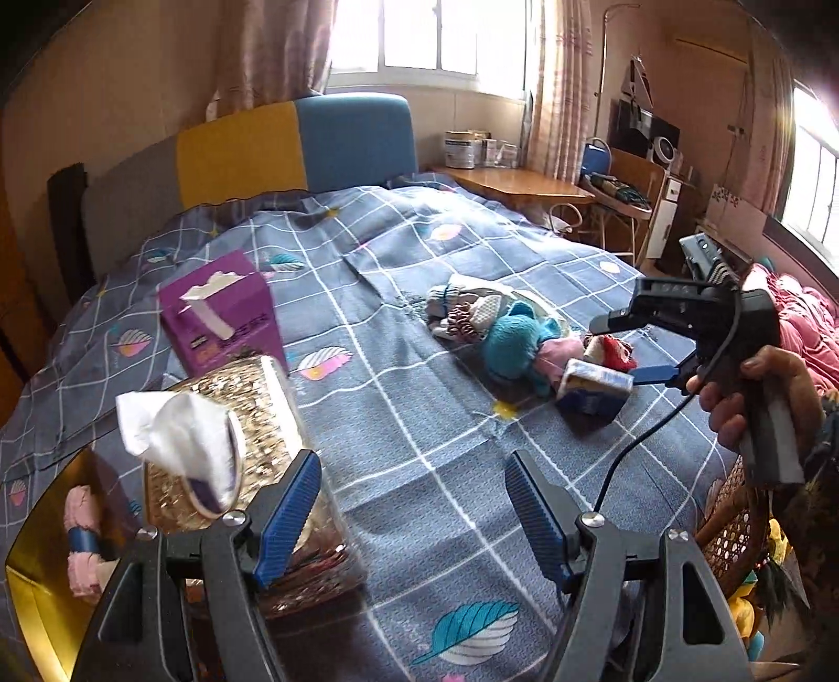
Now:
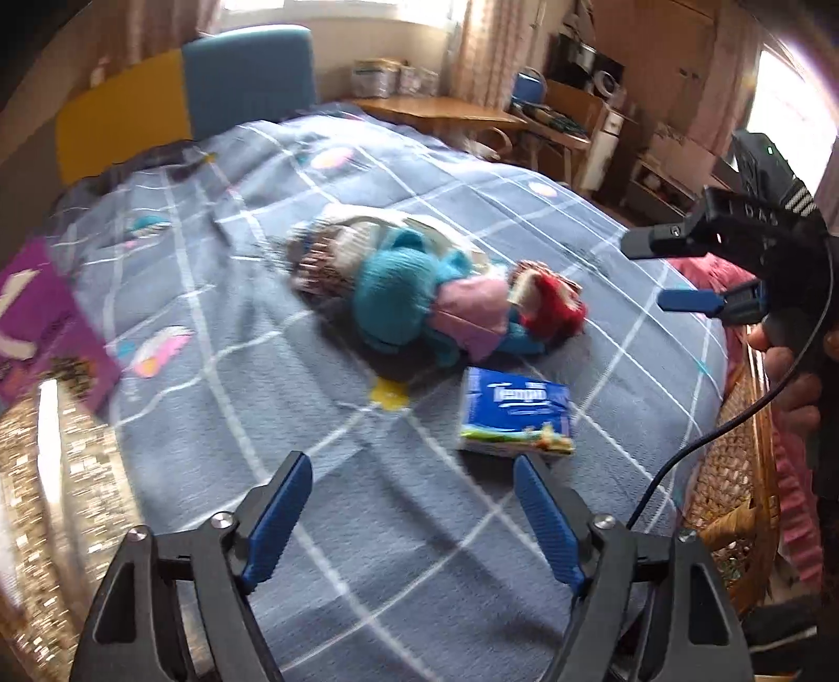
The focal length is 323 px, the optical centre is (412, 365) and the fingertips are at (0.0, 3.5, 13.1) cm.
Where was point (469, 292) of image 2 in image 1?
[559, 347]
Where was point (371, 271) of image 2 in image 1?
[499, 328]
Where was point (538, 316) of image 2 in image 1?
[603, 365]
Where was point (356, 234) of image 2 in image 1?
[487, 301]
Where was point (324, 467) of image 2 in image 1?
[463, 449]
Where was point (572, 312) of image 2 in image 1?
[625, 364]
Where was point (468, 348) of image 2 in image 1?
[556, 384]
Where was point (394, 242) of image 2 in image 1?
[511, 309]
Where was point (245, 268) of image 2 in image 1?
[393, 314]
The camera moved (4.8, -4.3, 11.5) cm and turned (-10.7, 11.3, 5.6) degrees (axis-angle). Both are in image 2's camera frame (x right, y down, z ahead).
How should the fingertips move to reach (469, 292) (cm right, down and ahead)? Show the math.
Same point in image 1: (559, 347)
Lens distortion: too large to triangulate
Depth: about 23.0 cm
Right of the camera: about 4.2 cm
Down from the camera: about -5.4 cm
Offset = (right, down, depth) - fingertips = (4.2, -5.4, 23.0) - (0.0, 3.5, 13.1) = (4.2, -8.9, 9.9) cm
Between the fingers? no
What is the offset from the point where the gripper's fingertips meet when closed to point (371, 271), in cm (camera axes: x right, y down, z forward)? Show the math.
Same point in image 1: (499, 328)
Lens distortion: too large to triangulate
Depth: about 21.5 cm
Right of the camera: about -2.8 cm
Down from the camera: about -6.5 cm
Offset = (right, down, depth) - fingertips = (-2.8, -6.5, 21.5) - (0.0, 3.5, 13.1) = (-2.8, -10.0, 8.4) cm
Between the fingers? no
